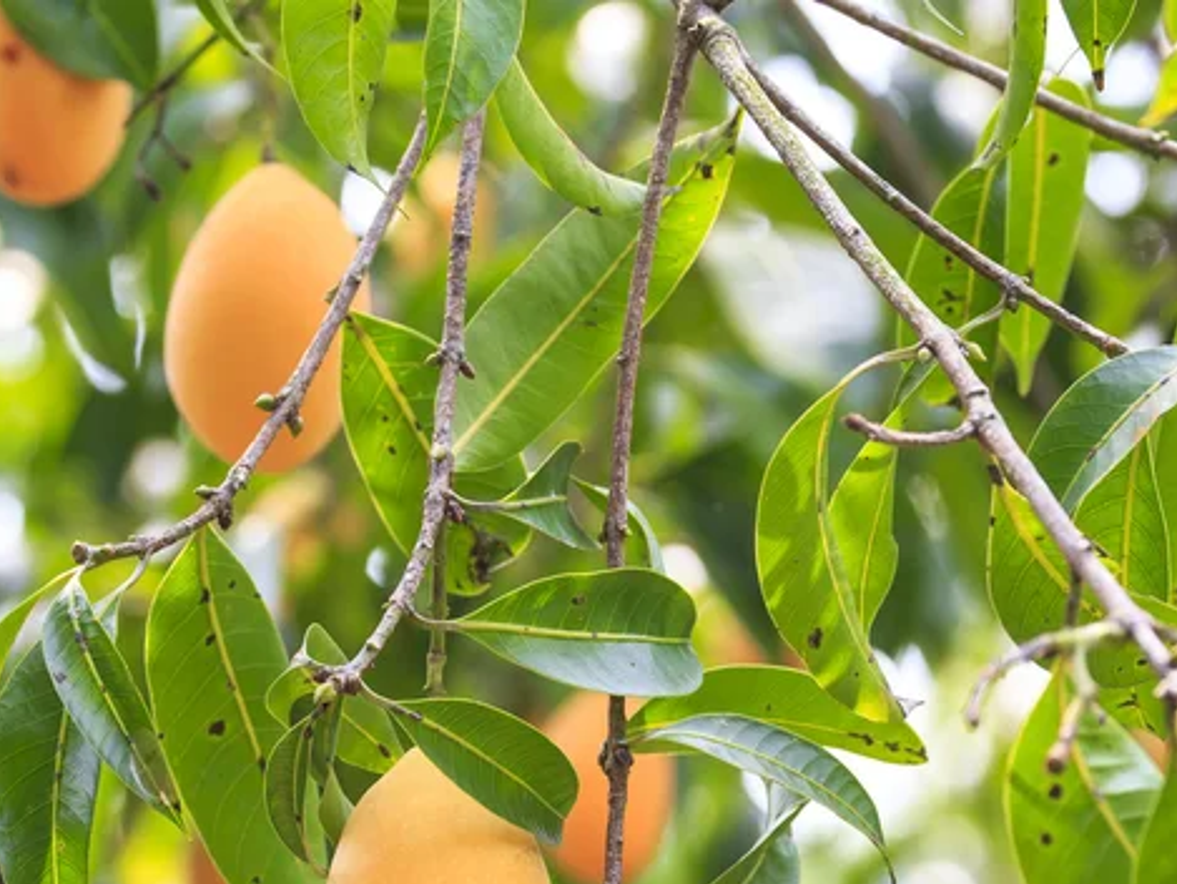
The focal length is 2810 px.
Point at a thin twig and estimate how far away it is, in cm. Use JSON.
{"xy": [440, 423], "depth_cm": 57.4}
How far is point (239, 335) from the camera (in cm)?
67.4
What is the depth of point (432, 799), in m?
0.554
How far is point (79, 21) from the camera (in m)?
0.756
